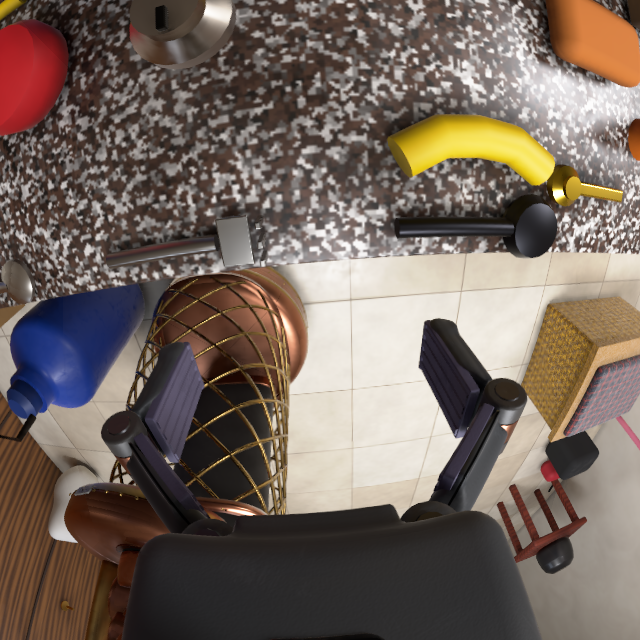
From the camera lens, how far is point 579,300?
1.272m

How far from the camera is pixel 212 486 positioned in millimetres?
733

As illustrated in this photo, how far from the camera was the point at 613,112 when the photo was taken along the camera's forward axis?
13.2cm

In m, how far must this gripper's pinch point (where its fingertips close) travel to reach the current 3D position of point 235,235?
0.078

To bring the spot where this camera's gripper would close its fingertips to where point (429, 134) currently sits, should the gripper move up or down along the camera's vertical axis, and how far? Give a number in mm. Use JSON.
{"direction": "up", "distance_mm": 101}

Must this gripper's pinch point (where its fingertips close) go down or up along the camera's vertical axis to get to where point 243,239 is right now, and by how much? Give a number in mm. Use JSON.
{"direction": "up", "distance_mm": 57}

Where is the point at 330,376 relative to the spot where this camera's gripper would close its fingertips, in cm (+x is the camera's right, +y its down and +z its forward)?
(5.0, 22.8, 125.8)

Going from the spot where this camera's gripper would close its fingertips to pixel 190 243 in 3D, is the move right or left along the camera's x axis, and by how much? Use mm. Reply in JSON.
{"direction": "left", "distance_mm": 65}

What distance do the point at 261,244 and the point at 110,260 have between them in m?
0.095

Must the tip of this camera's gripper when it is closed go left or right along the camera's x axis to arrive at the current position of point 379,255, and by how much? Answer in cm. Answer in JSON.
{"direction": "right", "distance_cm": 3.9}

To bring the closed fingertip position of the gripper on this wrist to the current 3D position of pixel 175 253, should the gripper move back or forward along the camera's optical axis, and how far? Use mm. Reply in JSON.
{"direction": "forward", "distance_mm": 31}

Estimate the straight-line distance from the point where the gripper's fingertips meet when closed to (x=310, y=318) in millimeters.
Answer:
1104

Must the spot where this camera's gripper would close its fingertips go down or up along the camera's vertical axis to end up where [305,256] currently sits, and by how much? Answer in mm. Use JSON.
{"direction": "up", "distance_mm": 50}

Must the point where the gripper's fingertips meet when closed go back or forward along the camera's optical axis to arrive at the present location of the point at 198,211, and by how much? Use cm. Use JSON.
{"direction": "forward", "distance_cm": 2.9}

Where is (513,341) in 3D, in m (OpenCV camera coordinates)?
(0.923, 0.103, 1.375)

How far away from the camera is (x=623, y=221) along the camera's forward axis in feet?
0.577

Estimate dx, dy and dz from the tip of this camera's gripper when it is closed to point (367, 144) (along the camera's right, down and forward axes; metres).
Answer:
(0.030, -0.106, 0.017)

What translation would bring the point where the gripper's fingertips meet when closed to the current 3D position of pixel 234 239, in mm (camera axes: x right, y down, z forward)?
(-41, -57, 32)
